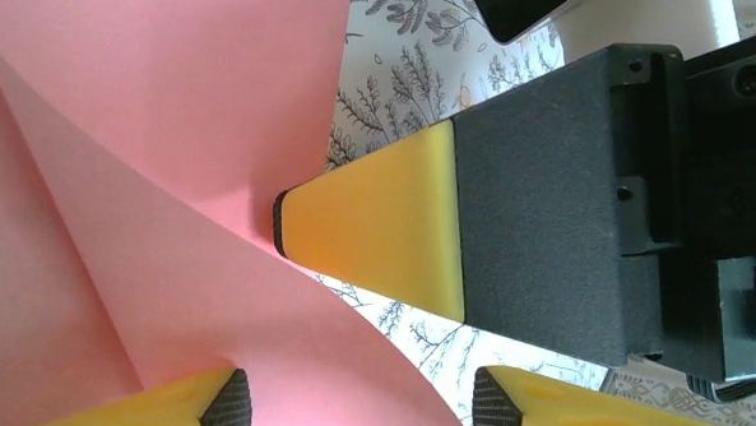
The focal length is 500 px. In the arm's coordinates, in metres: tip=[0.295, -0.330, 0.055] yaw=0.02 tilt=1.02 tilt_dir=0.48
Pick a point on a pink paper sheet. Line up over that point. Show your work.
Pink paper sheet: at (159, 36)
Going straight down, the gripper lands at: (233, 351)
Offset right in the image ≈ -0.016 m
Offset up in the image ≈ 0.068 m
Image right, in the arm's axes = (cos(yaw), sin(yaw)) = (cos(0.02), sin(0.02)) = (1.000, 0.020)
Image up, in the arm's axes = (-sin(yaw), cos(yaw)) = (-0.020, 1.000)
Move = offset right · image right + offset up · image up = -0.016 · (1.000, 0.020) + 0.068 · (-0.020, 1.000) = (-0.017, 0.068) m
New position = tip + move = (0.295, -0.330) + (-0.017, 0.068) = (0.278, -0.262) m
Distance to move = √((-0.017)² + 0.068²) = 0.070 m
Lined up before the move (within 0.02 m)? 0.070 ≥ 0.02, so no
